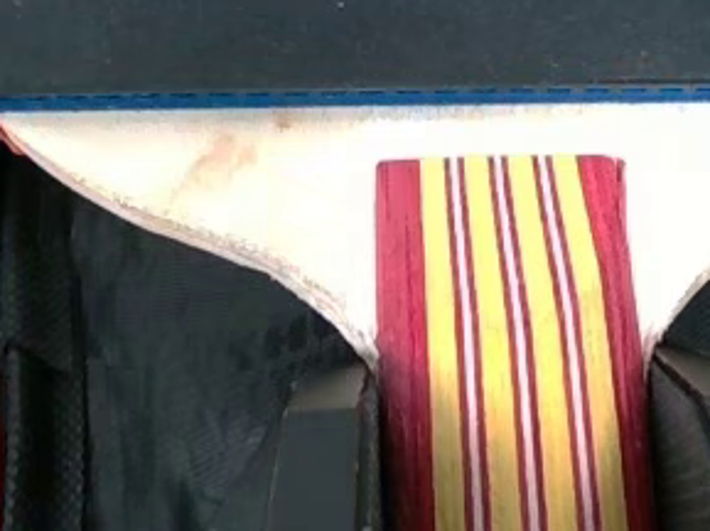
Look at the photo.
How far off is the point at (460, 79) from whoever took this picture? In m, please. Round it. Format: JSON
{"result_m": 0.10}

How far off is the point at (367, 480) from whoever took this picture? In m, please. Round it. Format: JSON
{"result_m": 0.07}

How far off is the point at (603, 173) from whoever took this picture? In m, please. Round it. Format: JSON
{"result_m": 0.10}

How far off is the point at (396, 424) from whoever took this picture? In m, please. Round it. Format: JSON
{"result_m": 0.08}

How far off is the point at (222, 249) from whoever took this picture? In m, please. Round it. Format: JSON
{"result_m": 0.10}

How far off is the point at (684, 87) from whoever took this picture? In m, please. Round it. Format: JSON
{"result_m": 0.10}

